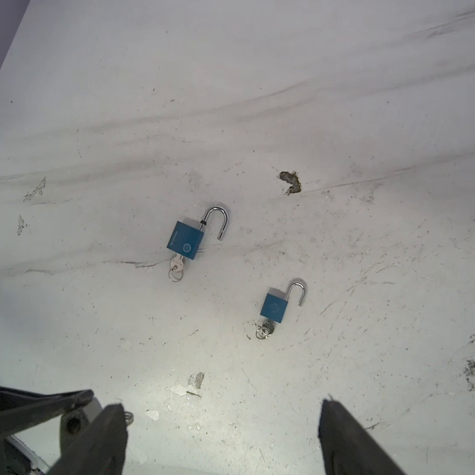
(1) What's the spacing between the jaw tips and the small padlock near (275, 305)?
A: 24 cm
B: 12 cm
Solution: A
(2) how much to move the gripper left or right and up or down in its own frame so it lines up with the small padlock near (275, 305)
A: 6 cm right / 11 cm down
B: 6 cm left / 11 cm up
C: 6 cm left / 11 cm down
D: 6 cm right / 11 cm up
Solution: A
